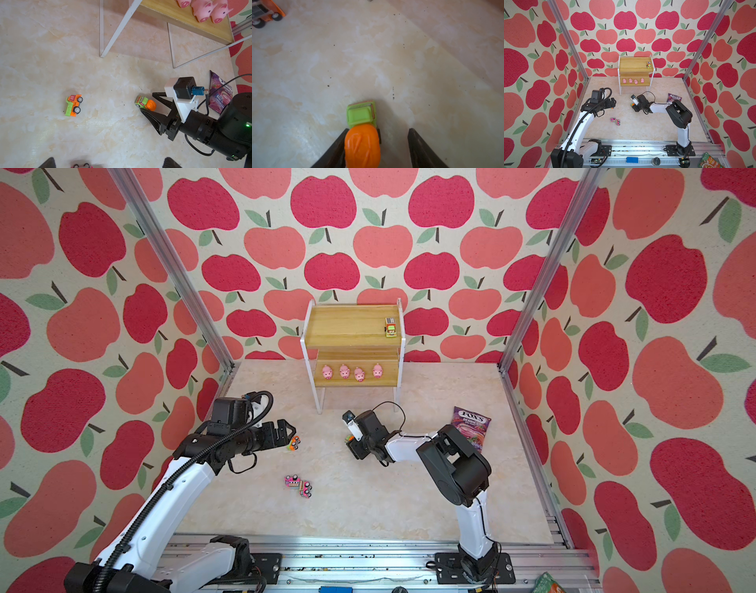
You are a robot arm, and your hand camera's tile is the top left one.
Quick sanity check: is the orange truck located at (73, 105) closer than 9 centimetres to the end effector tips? No.
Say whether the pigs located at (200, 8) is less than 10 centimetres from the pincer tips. No.
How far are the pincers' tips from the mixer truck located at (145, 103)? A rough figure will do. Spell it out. Twenty-five centimetres.
